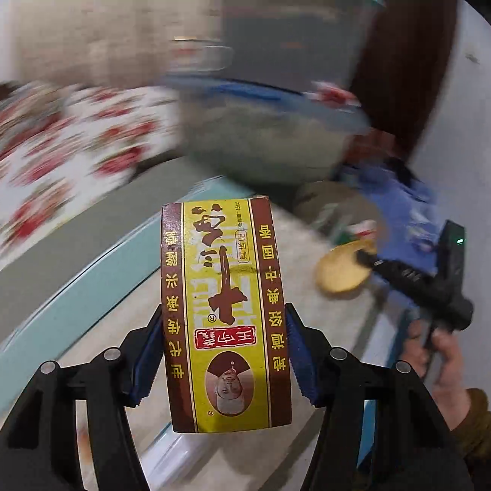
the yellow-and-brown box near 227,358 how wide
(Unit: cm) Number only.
5.6
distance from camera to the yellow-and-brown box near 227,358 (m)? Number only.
0.095
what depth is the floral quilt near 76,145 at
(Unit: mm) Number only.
677
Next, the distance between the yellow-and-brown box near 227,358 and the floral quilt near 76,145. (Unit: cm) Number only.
93.7
